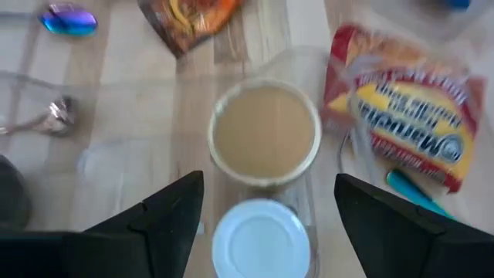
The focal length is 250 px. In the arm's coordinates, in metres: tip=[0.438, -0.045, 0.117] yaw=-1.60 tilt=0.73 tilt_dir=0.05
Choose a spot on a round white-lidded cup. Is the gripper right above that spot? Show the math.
Round white-lidded cup: pixel (261, 239)
Going straight down, the gripper lands at: (270, 187)
Offset right in the picture ≈ -0.005 m
Offset up in the picture ≈ -0.023 m
Picture right, in the arm's axes = (cos(yaw), sin(yaw)) = (cos(-1.60), sin(-1.60)) = (-0.029, -1.000)
Picture up, in the arm's axes = (-sin(yaw), cos(yaw)) = (1.000, -0.029)
Move = offset right · picture right + offset up · picture up = -0.005 · (-0.029, -1.000) + (-0.023) · (1.000, -0.029) = (-0.023, 0.006) m
New position = tip + move = (0.438, -0.045) + (-0.023, 0.006) = (0.415, -0.039) m
Distance to move = √((-0.023)² + 0.006²) = 0.024 m
Lined up (within 0.02 m)? 0.024 ≥ 0.02, so no
